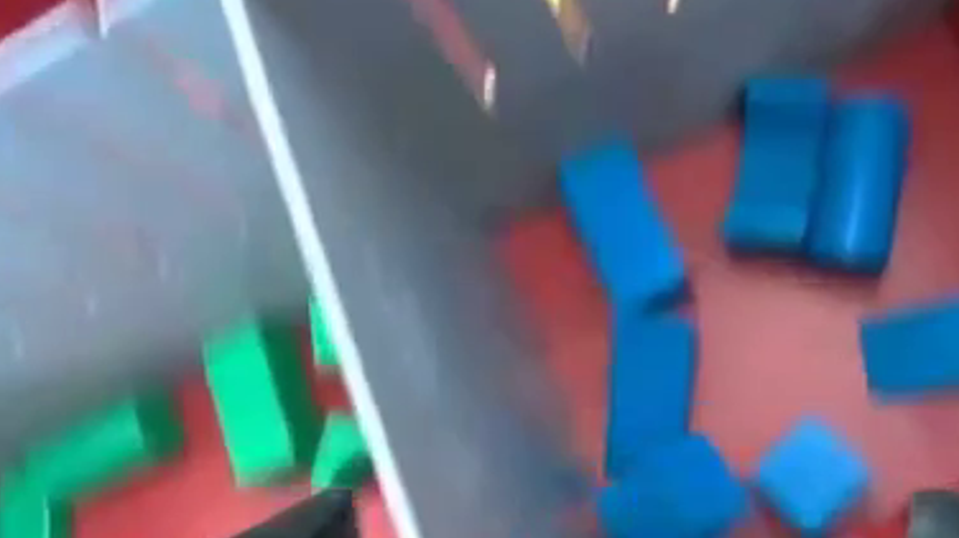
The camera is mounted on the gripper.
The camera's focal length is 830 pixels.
**Is the gripper located right or left of the green block near [123, 439] in the camera view?**
right

**Would the gripper's fingertips be short of the green block near [123, 439] after a 10 cm push forward?**
Yep.

